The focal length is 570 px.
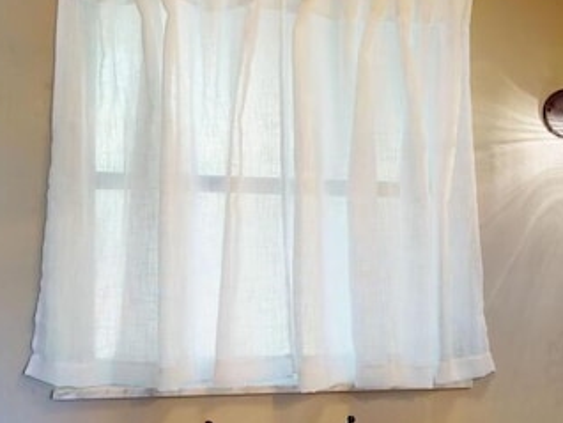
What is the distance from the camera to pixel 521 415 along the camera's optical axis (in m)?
1.44

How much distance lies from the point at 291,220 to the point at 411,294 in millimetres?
361

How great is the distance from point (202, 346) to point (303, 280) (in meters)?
0.30

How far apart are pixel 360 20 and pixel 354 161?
369 mm

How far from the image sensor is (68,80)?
146cm

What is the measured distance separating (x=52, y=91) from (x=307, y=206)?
26.4 inches

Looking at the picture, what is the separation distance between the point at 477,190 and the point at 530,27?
49 cm

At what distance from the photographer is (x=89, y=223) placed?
4.59 ft

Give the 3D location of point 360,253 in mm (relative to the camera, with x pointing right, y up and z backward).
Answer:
(199, -109, -1396)

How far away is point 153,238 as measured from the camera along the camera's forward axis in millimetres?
1401

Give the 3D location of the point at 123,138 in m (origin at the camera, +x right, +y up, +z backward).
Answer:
(-0.37, 0.17, -1.45)

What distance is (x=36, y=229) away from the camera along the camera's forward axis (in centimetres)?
143

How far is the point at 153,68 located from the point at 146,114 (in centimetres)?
11

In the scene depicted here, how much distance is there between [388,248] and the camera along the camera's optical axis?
142 cm

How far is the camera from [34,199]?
144cm

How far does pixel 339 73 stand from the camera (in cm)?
149

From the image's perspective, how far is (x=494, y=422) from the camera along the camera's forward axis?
143 cm

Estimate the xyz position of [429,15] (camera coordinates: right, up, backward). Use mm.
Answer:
(392, 505, -1523)
